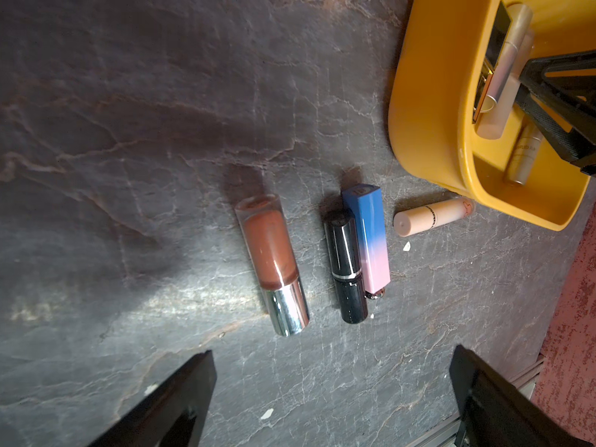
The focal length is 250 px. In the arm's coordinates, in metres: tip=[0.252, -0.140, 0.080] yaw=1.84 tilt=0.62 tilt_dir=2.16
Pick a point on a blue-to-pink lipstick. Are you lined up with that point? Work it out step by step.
Blue-to-pink lipstick: at (366, 235)
Where the gripper would land, going straight down: (280, 299)
Error right in the image ≈ 0.061 m
Error up in the image ≈ 0.022 m
Image right, in the arm's axes = (cos(yaw), sin(yaw)) = (cos(1.84), sin(1.84)) = (-0.266, 0.964)
Image up, in the arm's axes = (-sin(yaw), cos(yaw)) = (-0.964, -0.266)
Move = error right × image right + error up × image up = 0.061 × (-0.266, 0.964) + 0.022 × (-0.964, -0.266) = (-0.037, 0.053) m
Target = tip + move = (0.252, -0.140) + (-0.037, 0.053) = (0.215, -0.087) m
Distance to move = √((-0.037)² + 0.053²) = 0.065 m
Lined up (within 0.02 m)? 0.065 ≥ 0.02, so no
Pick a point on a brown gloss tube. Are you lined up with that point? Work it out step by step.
Brown gloss tube: at (272, 259)
Where the gripper would land, going straight down: (280, 299)
Error right in the image ≈ -0.002 m
Error up in the image ≈ 0.022 m
Image right, in the arm's axes = (cos(yaw), sin(yaw)) = (cos(1.84), sin(1.84)) = (-0.266, 0.964)
Image up, in the arm's axes = (-sin(yaw), cos(yaw)) = (-0.964, -0.266)
Move = error right × image right + error up × image up = -0.002 × (-0.266, 0.964) + 0.022 × (-0.964, -0.266) = (-0.021, -0.008) m
Target = tip + move = (0.252, -0.140) + (-0.021, -0.008) = (0.231, -0.148) m
Distance to move = √((-0.021)² + (-0.008)²) = 0.022 m
Lined up (within 0.02 m)? 0.022 ≥ 0.02, so no
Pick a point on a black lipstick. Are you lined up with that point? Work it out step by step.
Black lipstick: at (346, 266)
Where the gripper would land, going straight down: (280, 299)
Error right in the image ≈ 0.046 m
Error up in the image ≈ 0.005 m
Image right, in the arm's axes = (cos(yaw), sin(yaw)) = (cos(1.84), sin(1.84)) = (-0.266, 0.964)
Image up, in the arm's axes = (-sin(yaw), cos(yaw)) = (-0.964, -0.266)
Move = error right × image right + error up × image up = 0.046 × (-0.266, 0.964) + 0.005 × (-0.964, -0.266) = (-0.017, 0.043) m
Target = tip + move = (0.252, -0.140) + (-0.017, 0.043) = (0.235, -0.097) m
Distance to move = √((-0.017)² + 0.043²) = 0.046 m
Lined up (within 0.02 m)? 0.046 ≥ 0.02, so no
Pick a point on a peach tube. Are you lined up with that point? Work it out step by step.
Peach tube: at (431, 214)
Where the gripper would land, going straight down: (280, 299)
Error right in the image ≈ 0.130 m
Error up in the image ≈ 0.024 m
Image right, in the arm's axes = (cos(yaw), sin(yaw)) = (cos(1.84), sin(1.84)) = (-0.266, 0.964)
Image up, in the arm's axes = (-sin(yaw), cos(yaw)) = (-0.964, -0.266)
Move = error right × image right + error up × image up = 0.130 × (-0.266, 0.964) + 0.024 × (-0.964, -0.266) = (-0.058, 0.119) m
Target = tip + move = (0.252, -0.140) + (-0.058, 0.119) = (0.194, -0.021) m
Distance to move = √((-0.058)² + 0.119²) = 0.132 m
Lined up (within 0.02 m)? 0.132 ≥ 0.02, so no
